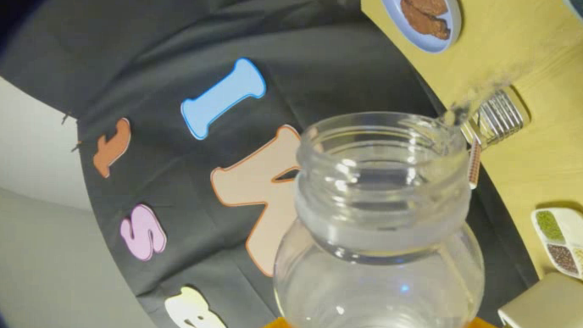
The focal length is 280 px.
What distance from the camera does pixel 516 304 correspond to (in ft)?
0.976

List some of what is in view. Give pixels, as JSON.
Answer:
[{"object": "tipped bottle", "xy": [380, 256]}]

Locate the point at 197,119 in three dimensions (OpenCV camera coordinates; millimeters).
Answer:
(-312, -168, 856)

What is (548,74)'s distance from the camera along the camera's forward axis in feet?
0.678

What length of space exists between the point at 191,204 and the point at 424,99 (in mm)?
748

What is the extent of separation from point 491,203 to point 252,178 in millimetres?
639

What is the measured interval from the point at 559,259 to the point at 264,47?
3.161 ft

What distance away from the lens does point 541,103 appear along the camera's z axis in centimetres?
24.6

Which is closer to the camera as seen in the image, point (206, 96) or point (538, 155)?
point (538, 155)

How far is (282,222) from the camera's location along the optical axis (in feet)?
2.346

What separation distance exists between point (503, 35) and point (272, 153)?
610mm

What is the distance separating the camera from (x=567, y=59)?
16.6cm

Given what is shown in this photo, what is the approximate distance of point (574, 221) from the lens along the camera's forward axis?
0.235 m

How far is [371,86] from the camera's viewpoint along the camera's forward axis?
0.676 m

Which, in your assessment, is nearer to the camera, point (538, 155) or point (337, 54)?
point (538, 155)

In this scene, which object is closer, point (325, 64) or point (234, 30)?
point (325, 64)

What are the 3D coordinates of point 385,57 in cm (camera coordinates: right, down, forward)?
(22.5, -33.6, 66.7)

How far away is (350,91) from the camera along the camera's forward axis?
27.27 inches
